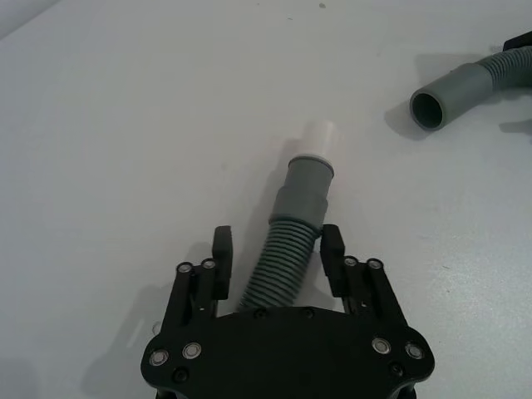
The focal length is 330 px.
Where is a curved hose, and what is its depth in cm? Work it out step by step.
Position in the image: (444, 95)
Edges: (464, 65), (481, 101)
Apparent size = √((481 - 464)² + (101 - 65)²) = 40 px
Real size ≈ 2.5 cm
Distance = focal length × real size / apparent size = 330 × 2.5 / 40 = 20.6 cm
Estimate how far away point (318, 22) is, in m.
0.255
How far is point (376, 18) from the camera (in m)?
0.269
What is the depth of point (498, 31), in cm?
28.8
